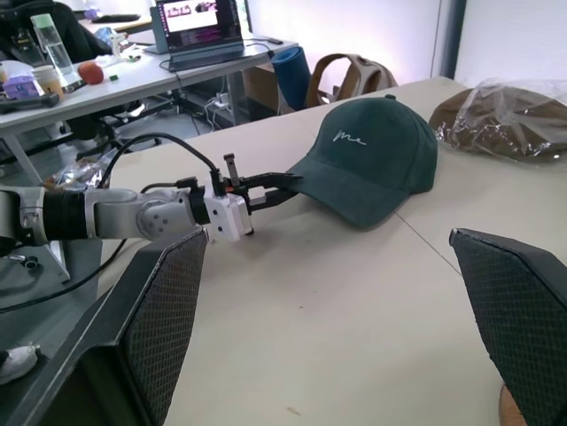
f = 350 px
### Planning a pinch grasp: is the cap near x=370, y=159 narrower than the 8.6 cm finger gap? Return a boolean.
false

